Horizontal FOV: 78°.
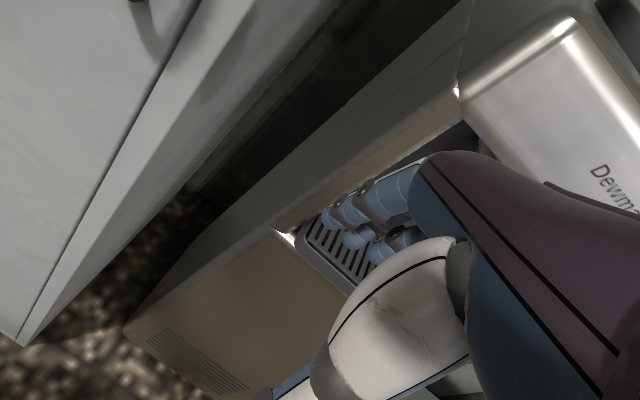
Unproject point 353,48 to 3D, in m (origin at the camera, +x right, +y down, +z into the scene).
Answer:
(0.063, -0.284, 0.743)

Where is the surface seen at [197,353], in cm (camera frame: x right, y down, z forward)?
(-24.0, 30.1, 77.8)

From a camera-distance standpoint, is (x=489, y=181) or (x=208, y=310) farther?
(x=208, y=310)

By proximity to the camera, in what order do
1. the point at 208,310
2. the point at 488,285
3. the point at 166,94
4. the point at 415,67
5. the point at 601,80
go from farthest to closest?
the point at 208,310, the point at 415,67, the point at 601,80, the point at 166,94, the point at 488,285

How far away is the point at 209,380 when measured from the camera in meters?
0.852

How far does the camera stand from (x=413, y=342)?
0.245 ft

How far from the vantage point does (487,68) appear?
27.2 cm

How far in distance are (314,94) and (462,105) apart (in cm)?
57.4

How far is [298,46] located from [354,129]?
202mm

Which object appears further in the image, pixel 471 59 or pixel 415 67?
pixel 415 67

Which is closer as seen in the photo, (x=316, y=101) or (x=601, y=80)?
(x=601, y=80)

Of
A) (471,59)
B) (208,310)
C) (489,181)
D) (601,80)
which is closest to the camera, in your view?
(489,181)

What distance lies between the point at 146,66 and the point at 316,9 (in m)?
0.231

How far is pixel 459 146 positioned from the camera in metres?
0.428

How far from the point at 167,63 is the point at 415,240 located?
15.5 cm

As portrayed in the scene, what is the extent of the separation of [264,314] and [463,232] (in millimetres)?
544

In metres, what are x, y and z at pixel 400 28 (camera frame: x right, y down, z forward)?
(0.140, -0.299, 0.692)

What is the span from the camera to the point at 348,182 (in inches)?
14.84

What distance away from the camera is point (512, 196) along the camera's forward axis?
76 mm

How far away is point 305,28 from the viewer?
17.70 inches

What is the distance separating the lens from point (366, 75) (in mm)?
767

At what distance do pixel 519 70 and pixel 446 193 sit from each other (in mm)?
214

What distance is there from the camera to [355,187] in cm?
38.0
